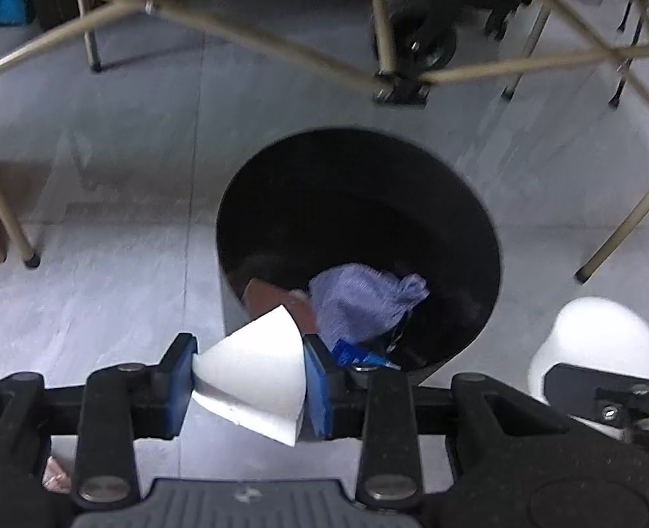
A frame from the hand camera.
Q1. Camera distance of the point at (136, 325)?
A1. 0.566 m

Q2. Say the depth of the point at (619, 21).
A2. 1.324 m

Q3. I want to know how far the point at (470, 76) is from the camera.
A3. 0.386 m

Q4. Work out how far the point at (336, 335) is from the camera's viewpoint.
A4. 0.501 m

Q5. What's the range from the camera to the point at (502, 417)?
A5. 0.090 m

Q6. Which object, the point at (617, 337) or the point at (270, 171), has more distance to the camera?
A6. The point at (270, 171)

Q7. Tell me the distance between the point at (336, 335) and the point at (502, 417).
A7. 0.414 m

